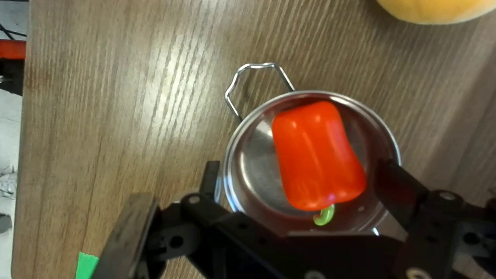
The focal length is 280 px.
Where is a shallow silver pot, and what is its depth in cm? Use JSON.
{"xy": [254, 190], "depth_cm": 19.6}
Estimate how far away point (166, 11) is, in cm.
17.6
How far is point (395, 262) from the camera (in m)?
0.073
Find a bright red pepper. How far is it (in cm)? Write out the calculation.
Location: (322, 173)
Edge pixels: (299, 107), (332, 204)
Apparent span = √((332 - 299)² + (204 - 107)²) = 102 px
Physical span ≈ 5.5 cm
Depth = focal length · physical span / apparent span = 280 · 5.5 / 102 = 15.1 cm
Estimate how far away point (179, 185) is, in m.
0.208
